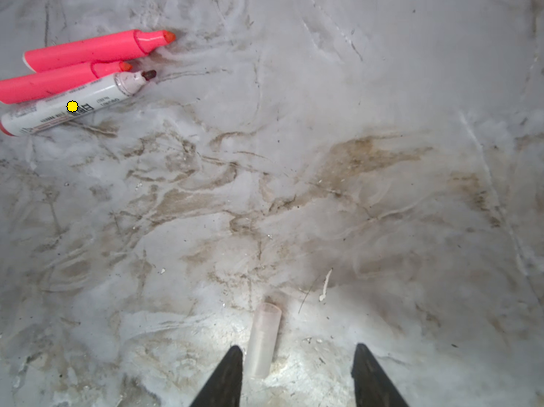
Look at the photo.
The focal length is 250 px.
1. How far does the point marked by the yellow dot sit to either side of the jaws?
In the left-right direction, the point marked by the yellow dot is displaced from the claw by 15.9 cm to the left.
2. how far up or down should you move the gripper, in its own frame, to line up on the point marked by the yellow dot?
From the hand camera's perspective, the point marked by the yellow dot is offset from the gripper centerline by 7.6 cm up.
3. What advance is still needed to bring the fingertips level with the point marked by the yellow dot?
The approach-axis offset between the TCP and the point marked by the yellow dot is 12.2 cm.
